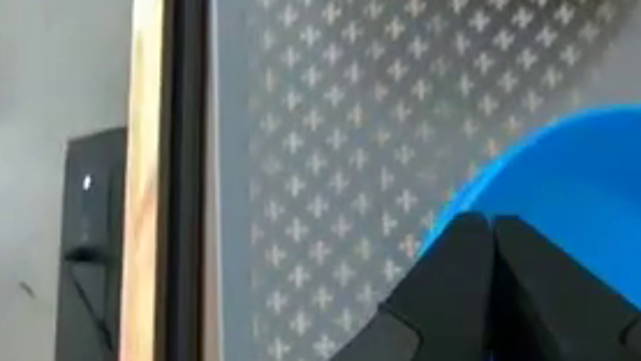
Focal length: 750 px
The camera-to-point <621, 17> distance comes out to 26 centimetres.
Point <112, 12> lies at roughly 140 centimetres from the camera.
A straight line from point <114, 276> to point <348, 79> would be 58 centimetres long.
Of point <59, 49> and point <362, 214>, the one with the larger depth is point <59, 49>.
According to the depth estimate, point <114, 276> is 80 centimetres from the camera.
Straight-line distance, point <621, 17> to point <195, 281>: 26 centimetres.
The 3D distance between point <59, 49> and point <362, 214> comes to 126 centimetres.
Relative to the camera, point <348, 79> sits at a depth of 28 centimetres.
